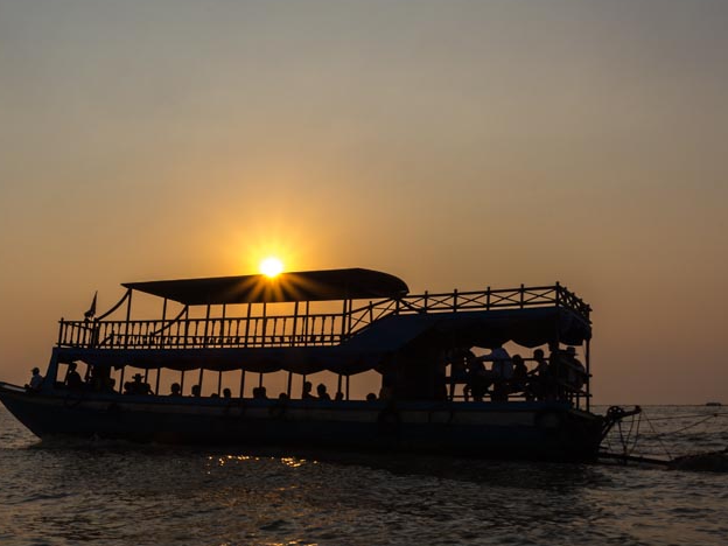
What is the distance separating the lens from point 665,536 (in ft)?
36.4

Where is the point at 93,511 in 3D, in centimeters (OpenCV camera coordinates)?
(-486, 432, 1352)

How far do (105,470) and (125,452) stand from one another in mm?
5744

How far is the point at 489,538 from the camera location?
10717 millimetres

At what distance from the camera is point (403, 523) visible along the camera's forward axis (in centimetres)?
1200

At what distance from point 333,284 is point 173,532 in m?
16.1

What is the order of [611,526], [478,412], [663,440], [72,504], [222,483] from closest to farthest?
[611,526] → [72,504] → [222,483] → [478,412] → [663,440]

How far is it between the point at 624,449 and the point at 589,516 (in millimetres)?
11663

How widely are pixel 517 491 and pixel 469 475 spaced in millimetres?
2885

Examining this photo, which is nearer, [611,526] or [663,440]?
[611,526]

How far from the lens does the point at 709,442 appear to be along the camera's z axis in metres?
45.5

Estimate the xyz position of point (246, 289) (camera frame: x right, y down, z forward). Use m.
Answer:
(-4.60, 0.70, 29.30)

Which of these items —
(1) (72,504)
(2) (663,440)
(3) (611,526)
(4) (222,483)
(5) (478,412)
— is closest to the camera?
(3) (611,526)

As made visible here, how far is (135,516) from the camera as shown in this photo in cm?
1286

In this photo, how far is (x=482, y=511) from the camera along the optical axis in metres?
13.0

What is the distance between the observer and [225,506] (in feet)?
45.0

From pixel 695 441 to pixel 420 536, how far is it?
42.7 meters

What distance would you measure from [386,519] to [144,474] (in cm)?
916

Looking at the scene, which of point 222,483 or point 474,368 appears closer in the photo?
point 222,483

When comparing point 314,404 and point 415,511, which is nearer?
point 415,511

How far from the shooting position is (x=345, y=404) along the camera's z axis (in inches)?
989

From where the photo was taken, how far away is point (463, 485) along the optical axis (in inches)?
653

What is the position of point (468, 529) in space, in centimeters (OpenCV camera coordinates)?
(164, 403, 1143)
